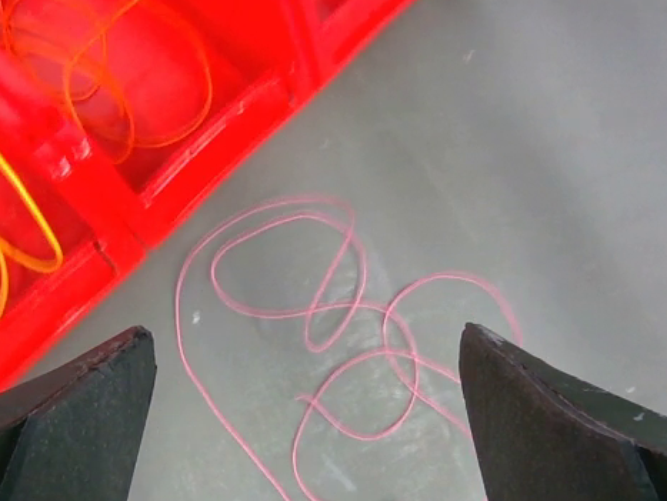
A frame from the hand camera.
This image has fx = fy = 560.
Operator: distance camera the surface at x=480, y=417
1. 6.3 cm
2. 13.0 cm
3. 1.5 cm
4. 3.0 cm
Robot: 2
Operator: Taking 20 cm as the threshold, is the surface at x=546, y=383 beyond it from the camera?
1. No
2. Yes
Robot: 1
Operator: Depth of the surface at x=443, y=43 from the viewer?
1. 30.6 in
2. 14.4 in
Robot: 2
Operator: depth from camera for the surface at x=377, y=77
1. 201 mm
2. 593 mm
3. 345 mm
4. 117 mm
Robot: 3
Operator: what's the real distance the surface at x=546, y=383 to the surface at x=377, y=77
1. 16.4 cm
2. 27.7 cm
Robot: 2
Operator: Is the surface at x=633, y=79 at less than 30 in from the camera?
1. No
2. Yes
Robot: 2
